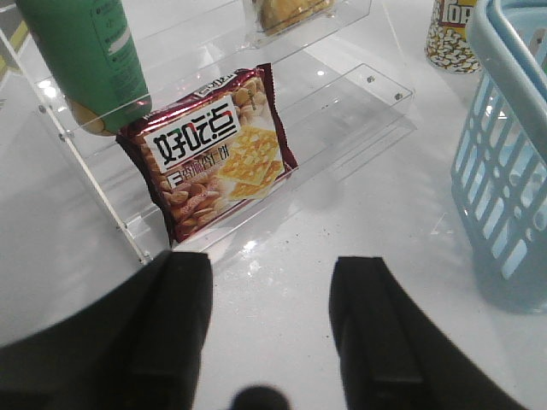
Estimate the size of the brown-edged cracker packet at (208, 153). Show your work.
Physical size ≈ 13.6 cm
Edges: (147, 186), (279, 117)
Size in pixels = √((279 - 147)² + (186 - 117)²) = 149 px
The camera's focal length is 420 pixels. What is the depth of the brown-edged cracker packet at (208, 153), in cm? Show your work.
Depth = focal length × physical size / size in pixels = 420 × 13.6 / 149 = 38.3 cm
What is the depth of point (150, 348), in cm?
7.8
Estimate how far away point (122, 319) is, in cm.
8.0
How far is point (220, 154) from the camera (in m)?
0.36
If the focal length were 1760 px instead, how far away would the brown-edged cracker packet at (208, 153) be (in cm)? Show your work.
Depth = focal length × physical size / size in pixels = 1760 × 13.6 / 149 = 160.6 cm
